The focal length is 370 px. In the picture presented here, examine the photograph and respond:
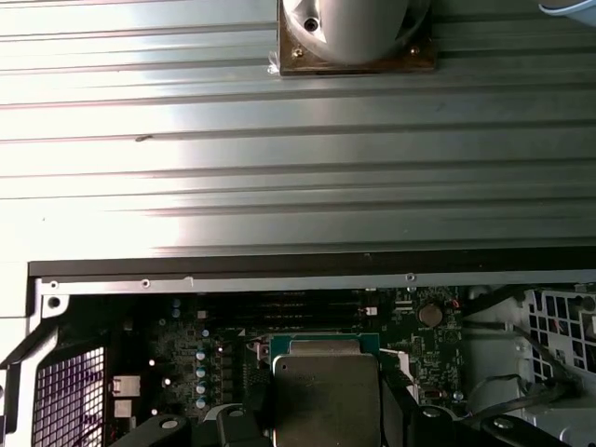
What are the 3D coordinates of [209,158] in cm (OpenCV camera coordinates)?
(-9.3, -7.3, 38.3)

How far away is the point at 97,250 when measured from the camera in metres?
0.380

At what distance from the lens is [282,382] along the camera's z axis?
14.2 centimetres

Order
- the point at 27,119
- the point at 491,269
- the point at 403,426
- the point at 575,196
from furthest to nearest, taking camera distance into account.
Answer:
the point at 27,119 → the point at 575,196 → the point at 491,269 → the point at 403,426

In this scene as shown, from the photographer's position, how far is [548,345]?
308mm

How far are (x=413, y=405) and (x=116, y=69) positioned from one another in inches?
17.07

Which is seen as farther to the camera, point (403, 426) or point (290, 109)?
point (290, 109)

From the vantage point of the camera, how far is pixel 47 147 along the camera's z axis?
0.391m

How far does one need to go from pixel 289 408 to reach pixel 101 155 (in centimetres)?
35.4

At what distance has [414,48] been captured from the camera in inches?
14.91

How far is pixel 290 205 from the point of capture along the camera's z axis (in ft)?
1.234

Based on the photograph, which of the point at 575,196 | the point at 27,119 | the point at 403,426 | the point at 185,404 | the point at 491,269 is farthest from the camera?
the point at 27,119

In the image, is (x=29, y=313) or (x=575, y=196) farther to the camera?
(x=575, y=196)

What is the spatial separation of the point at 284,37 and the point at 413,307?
0.301m

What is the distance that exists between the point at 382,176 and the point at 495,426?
0.982ft

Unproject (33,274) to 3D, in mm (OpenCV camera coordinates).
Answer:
(-142, 24, 195)

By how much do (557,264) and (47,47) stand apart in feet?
1.686

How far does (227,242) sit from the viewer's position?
0.375 metres

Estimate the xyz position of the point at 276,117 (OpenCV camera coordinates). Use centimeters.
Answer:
(-2.3, -11.6, 38.5)

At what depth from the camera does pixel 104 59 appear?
0.400 metres

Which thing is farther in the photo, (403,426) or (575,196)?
(575,196)

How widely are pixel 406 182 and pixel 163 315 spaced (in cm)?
26.9

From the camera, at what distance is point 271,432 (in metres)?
0.140
